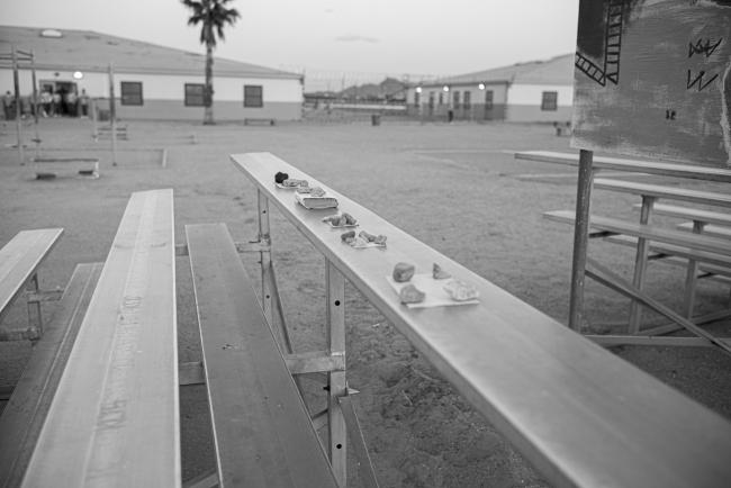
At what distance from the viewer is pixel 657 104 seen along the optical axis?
2598 mm

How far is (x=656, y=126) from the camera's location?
8.59ft

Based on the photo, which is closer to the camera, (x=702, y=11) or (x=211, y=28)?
(x=702, y=11)

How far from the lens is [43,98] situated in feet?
110

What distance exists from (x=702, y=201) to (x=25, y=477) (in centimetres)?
359

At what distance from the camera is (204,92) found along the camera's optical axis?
1452 inches

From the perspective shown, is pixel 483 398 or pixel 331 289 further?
pixel 331 289

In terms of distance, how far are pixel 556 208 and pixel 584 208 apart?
20.9 feet

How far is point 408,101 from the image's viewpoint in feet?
209

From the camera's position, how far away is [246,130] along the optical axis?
28500 mm

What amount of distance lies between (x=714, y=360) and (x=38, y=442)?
3847 mm

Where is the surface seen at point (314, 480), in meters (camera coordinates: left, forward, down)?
(0.15, 1.94, 0.70)

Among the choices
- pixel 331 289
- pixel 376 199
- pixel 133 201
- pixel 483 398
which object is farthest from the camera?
pixel 376 199

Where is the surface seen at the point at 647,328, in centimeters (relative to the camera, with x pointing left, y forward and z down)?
(-196, 457, 59)

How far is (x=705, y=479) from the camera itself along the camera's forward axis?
959 millimetres

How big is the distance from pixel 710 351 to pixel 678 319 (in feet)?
2.46

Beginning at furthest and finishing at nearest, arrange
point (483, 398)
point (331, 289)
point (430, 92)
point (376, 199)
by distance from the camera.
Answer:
1. point (430, 92)
2. point (376, 199)
3. point (331, 289)
4. point (483, 398)

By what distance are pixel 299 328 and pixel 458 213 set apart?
4.56m

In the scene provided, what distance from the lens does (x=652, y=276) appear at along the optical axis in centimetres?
589

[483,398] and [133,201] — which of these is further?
[133,201]

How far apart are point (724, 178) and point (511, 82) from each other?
147ft

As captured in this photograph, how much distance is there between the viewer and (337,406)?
9.16ft

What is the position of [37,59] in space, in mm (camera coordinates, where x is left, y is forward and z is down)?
(17622, 35375, -9944)
